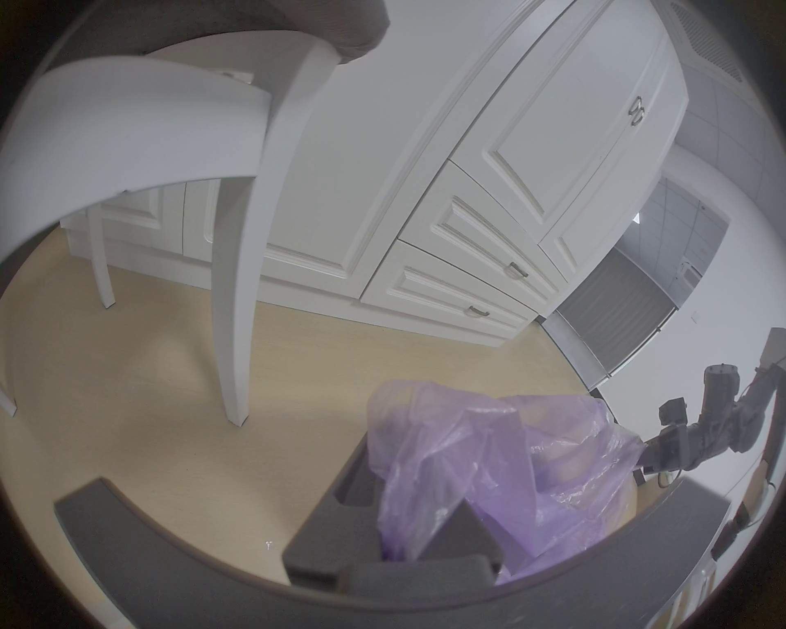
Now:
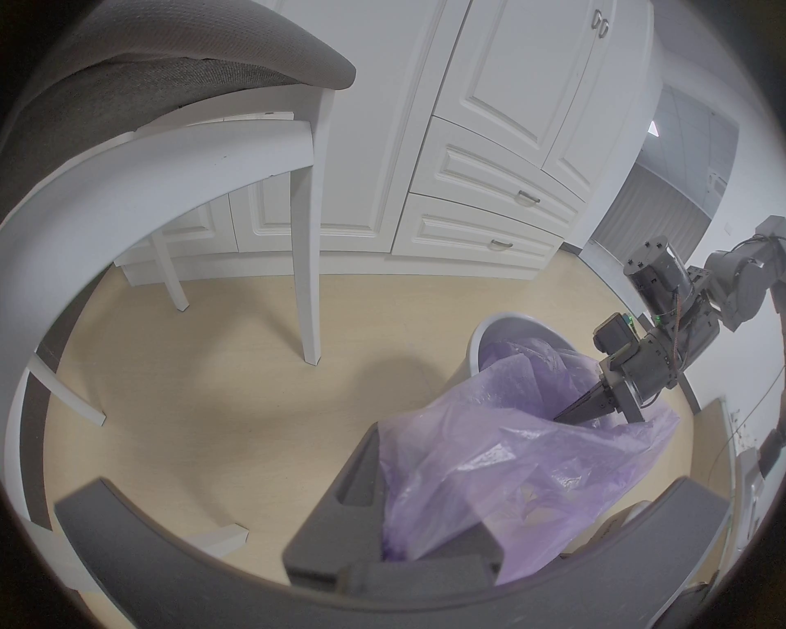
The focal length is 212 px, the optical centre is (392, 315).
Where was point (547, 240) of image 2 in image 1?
[523, 314]
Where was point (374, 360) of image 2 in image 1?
[313, 431]
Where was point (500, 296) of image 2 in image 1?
[465, 363]
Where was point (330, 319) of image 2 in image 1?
[270, 367]
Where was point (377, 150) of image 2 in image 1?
[375, 181]
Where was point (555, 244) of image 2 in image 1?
[529, 318]
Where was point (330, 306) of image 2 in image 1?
[273, 348]
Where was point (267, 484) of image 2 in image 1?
hidden
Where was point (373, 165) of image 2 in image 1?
[364, 196]
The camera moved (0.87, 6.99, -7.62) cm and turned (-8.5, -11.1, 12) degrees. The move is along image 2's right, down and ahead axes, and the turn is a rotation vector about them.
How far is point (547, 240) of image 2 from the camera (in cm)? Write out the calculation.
In image 1: (523, 314)
Lens distortion: too large to triangulate
Estimated depth ~ 73.6 cm
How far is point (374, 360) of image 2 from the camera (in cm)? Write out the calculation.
In image 1: (313, 431)
Lens distortion: too large to triangulate
Estimated depth ~ 44.4 cm
